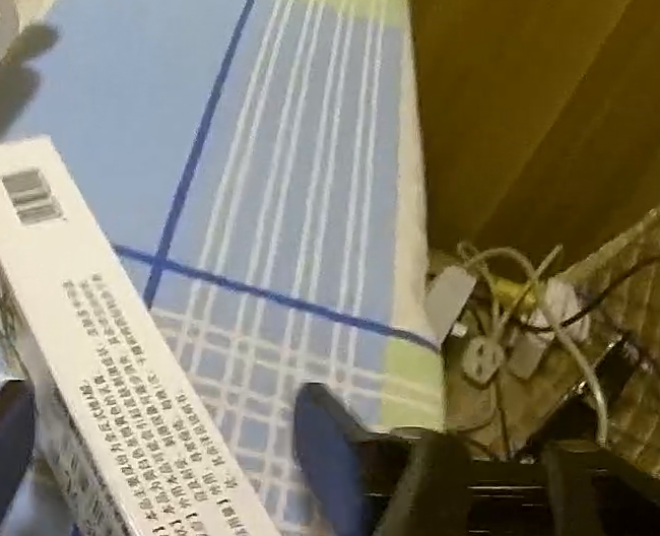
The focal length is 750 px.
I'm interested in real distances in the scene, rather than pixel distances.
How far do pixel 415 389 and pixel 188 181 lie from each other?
0.098m

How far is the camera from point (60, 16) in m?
0.275

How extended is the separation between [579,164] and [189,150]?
0.626m

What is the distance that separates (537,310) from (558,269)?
0.166m

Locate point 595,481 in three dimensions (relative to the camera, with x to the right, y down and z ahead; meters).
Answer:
(0.033, 0.026, 0.086)

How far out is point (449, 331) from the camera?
60.9 centimetres

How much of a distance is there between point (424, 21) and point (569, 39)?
0.142 m

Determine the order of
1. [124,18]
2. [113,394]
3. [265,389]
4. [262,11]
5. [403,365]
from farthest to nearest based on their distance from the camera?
[262,11], [124,18], [403,365], [265,389], [113,394]

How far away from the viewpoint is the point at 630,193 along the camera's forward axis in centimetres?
81.4

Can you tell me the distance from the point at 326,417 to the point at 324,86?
0.660 ft

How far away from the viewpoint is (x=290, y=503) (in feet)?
0.621

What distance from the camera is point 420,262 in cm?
26.0

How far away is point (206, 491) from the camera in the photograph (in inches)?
5.56

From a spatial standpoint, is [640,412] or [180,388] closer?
[180,388]

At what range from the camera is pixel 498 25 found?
662mm

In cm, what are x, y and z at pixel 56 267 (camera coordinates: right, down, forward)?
(-6.1, 0.0, 16.3)

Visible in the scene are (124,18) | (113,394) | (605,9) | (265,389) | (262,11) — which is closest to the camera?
(113,394)

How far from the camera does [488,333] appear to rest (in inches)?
26.84

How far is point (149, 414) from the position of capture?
148mm

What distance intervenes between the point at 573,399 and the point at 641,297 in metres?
0.160

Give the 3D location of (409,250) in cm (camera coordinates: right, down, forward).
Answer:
(2.7, -0.6, 26.0)

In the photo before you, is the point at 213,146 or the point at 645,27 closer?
the point at 213,146

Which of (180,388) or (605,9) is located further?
(605,9)
